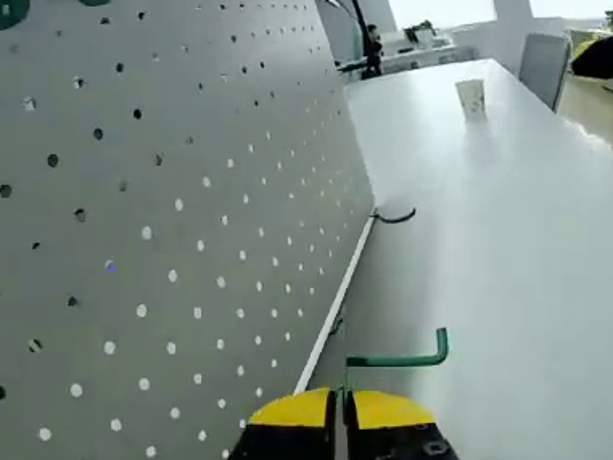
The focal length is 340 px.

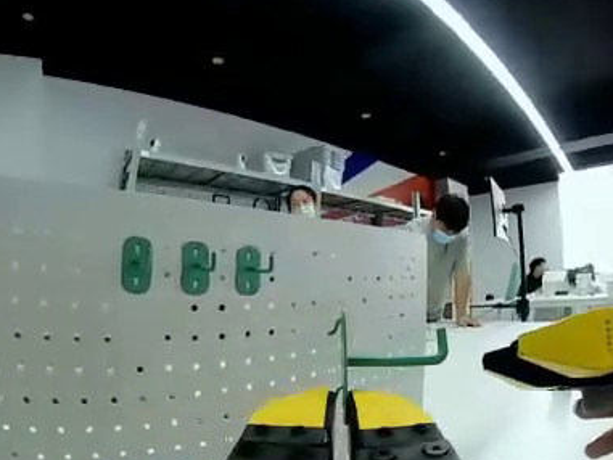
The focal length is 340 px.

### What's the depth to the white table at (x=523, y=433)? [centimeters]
44.4

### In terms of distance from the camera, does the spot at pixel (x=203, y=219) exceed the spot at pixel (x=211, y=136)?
no

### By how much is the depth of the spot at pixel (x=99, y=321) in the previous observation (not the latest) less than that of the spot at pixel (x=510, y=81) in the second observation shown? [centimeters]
222.7

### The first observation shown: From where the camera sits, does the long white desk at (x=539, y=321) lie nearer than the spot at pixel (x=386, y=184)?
yes

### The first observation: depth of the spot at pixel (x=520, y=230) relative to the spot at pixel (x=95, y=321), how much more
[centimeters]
20.1

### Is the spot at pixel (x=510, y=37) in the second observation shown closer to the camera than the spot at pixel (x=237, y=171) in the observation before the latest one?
no

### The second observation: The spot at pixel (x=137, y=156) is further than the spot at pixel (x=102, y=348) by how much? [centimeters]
173.2

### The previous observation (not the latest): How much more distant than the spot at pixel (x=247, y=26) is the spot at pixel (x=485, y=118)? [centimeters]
44.0

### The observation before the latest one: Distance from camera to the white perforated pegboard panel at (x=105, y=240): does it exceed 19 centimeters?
no

